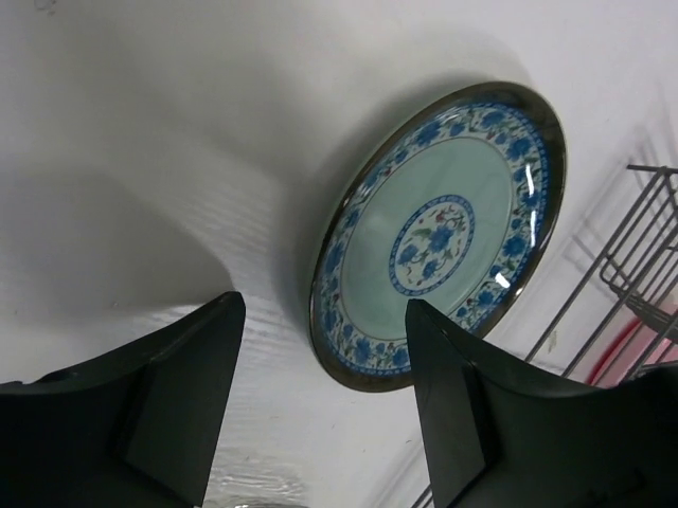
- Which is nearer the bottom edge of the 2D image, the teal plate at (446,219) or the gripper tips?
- The gripper tips
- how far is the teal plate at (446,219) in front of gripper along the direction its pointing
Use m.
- About 0.06 metres
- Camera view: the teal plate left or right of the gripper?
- Right
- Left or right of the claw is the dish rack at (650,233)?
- Right
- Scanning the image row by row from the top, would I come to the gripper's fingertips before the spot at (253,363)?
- Yes
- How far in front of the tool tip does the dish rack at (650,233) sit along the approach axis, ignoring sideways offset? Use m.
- About 0.16 metres
